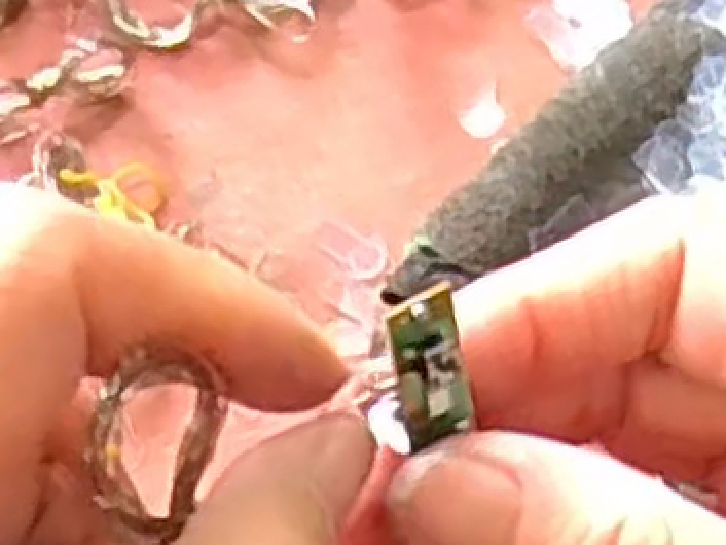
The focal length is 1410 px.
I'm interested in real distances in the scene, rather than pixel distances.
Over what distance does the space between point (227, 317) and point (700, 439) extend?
76 mm

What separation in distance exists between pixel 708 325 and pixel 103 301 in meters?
0.077

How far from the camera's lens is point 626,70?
1.027 ft

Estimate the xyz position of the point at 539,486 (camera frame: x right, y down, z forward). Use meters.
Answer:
(0.020, 0.025, 0.161)

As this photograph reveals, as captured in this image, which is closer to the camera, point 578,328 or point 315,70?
point 578,328

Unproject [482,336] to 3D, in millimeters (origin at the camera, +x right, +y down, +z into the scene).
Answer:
(15, 8, 176)

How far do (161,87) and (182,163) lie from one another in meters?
0.020

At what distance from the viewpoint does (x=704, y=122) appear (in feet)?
1.019

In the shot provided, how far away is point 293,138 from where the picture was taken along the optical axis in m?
0.323

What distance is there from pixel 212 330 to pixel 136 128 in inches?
7.03

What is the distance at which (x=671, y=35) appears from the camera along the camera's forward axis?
317 millimetres

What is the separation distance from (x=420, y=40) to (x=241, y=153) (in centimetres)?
5.1

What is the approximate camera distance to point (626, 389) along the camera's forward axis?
191 mm

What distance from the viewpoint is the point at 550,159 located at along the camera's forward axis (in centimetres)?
30.4

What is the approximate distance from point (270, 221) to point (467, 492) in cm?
15.9

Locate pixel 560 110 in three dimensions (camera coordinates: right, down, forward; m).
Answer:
(0.043, -0.036, 0.309)

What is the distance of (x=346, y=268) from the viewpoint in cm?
30.7

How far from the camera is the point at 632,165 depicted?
30.9 cm

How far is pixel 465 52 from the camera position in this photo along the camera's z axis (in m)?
0.332

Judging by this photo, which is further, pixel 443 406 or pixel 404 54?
pixel 404 54
